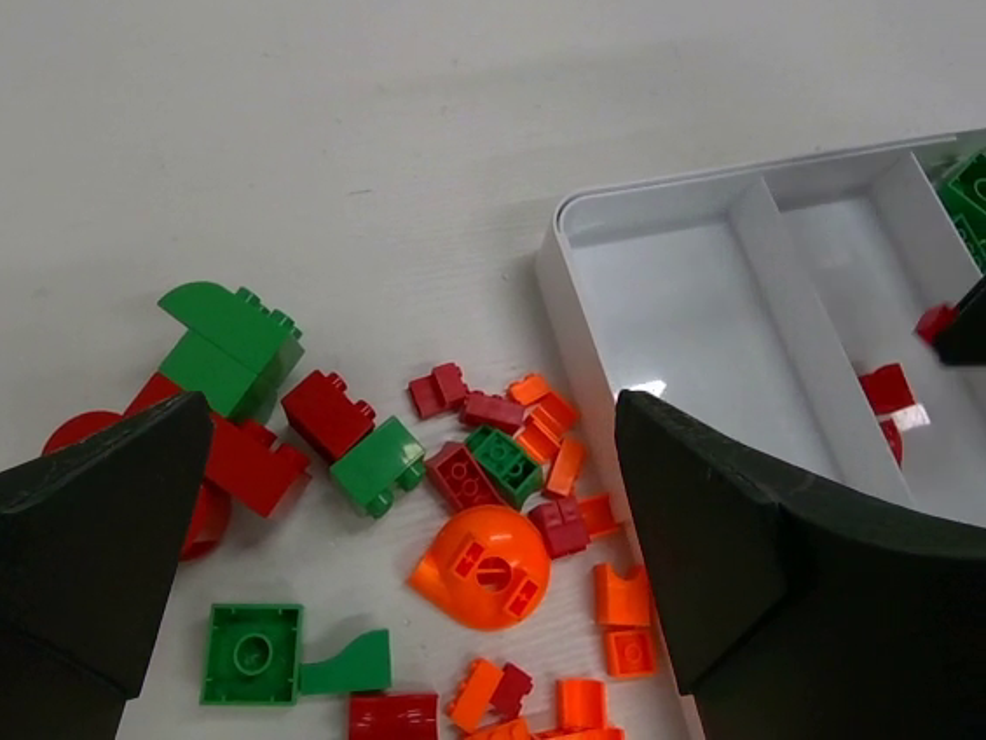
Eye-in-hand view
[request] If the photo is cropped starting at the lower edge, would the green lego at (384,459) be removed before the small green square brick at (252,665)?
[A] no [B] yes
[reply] A
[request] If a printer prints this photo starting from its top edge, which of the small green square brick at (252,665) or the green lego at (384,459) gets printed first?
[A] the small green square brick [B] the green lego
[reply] B
